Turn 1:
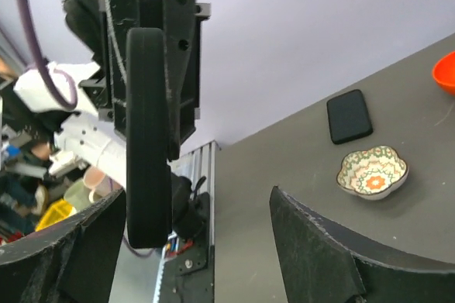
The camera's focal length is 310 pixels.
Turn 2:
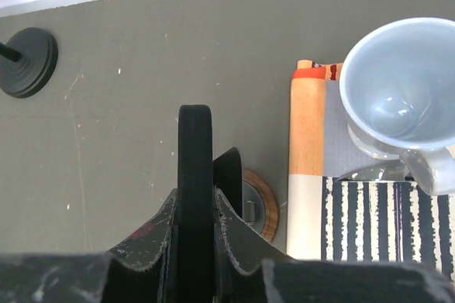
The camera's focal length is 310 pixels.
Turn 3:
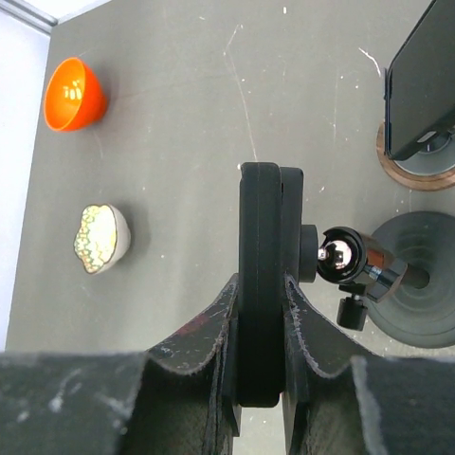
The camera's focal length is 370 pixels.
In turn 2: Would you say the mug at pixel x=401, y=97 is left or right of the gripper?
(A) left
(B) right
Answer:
(B)
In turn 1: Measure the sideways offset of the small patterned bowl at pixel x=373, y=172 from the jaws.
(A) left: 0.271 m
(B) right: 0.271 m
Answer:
(B)
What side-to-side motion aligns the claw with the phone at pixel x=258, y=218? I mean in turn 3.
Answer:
Left: 0.001 m.
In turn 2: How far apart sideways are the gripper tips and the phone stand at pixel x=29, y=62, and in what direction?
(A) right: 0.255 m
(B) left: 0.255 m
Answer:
(B)
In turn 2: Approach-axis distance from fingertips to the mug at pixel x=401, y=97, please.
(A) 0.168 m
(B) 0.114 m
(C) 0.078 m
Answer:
(B)
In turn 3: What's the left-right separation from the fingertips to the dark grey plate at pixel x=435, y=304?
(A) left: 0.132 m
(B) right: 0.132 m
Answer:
(B)
